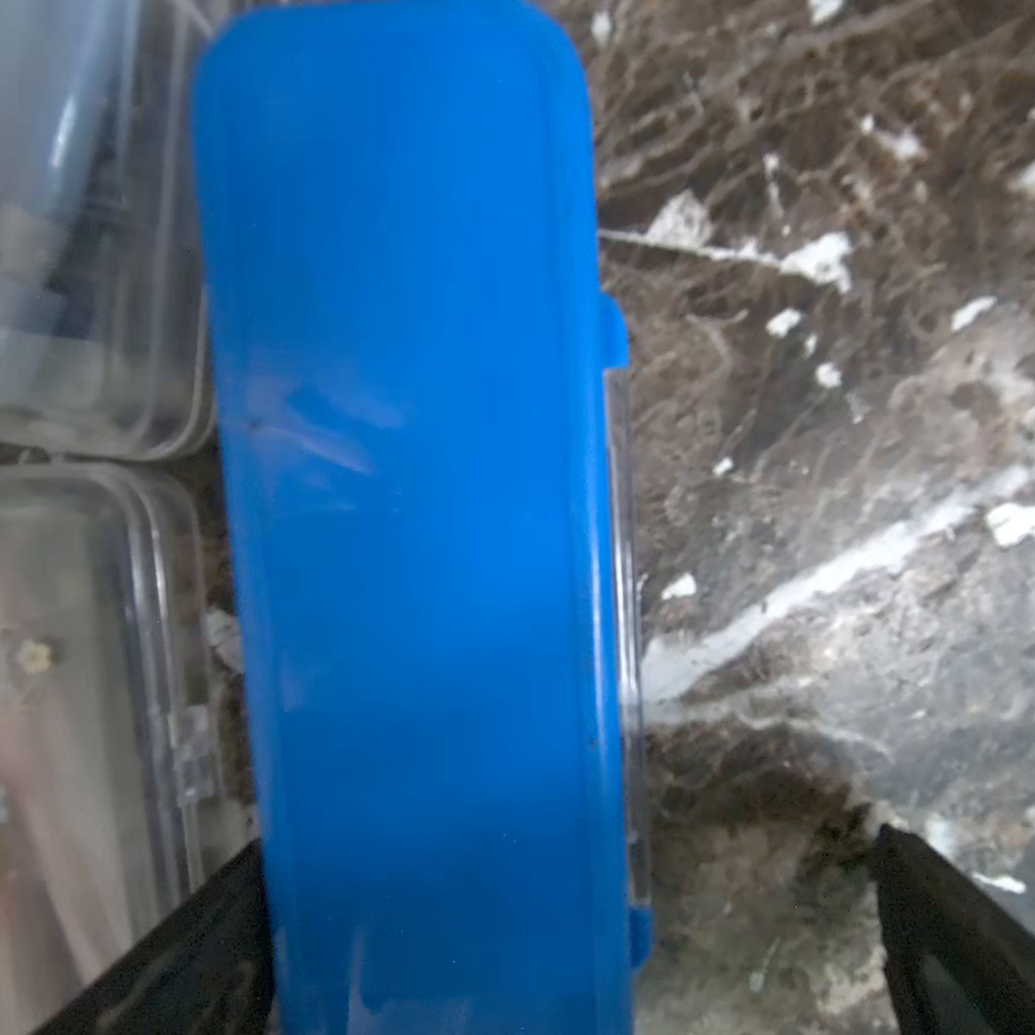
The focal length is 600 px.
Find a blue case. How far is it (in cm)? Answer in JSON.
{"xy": [418, 328], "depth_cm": 7.2}
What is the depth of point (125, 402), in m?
0.086
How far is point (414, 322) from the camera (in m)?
0.072
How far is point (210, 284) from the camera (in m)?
0.072
